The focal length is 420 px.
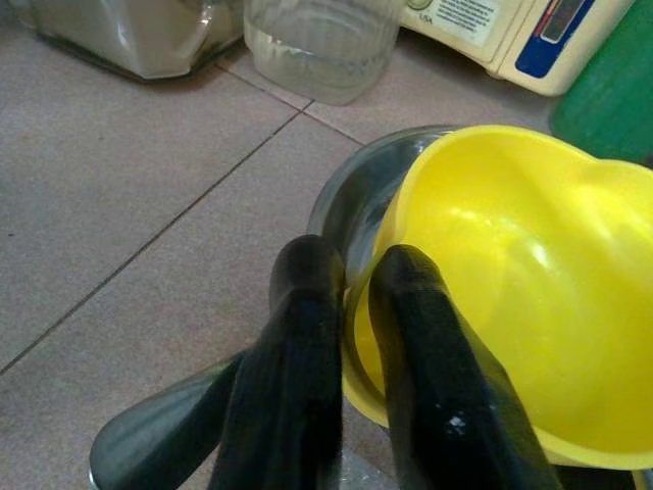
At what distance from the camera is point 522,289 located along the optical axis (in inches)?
6.57

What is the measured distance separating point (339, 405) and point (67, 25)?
9.76 inches

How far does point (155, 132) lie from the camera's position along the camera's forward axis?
219 millimetres

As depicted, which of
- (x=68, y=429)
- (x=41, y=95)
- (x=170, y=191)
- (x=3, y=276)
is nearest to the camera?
(x=68, y=429)

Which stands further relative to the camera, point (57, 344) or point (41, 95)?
point (41, 95)

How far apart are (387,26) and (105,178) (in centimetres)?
18.0

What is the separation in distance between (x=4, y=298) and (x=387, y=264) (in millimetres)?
159

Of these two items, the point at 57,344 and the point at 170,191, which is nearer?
the point at 57,344

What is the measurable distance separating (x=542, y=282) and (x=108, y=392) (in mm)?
174

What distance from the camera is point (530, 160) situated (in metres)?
0.162

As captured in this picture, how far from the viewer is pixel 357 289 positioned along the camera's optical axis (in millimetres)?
105

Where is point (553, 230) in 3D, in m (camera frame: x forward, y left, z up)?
(0.168, -0.094, 0.005)

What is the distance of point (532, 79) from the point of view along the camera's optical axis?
23.7cm

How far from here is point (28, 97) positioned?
222 millimetres

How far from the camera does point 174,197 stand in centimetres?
19.8

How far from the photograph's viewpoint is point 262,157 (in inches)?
8.58

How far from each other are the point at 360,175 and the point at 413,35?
0.174 metres

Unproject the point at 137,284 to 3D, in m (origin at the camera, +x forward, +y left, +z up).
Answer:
(0.172, 0.080, -0.018)

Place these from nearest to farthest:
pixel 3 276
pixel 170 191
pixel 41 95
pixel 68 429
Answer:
1. pixel 68 429
2. pixel 3 276
3. pixel 170 191
4. pixel 41 95

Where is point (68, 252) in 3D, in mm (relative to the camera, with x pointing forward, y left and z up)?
(176, 112, -5)

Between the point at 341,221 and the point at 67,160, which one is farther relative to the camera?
the point at 67,160

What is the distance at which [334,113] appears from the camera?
244 mm

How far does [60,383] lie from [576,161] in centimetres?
21.2
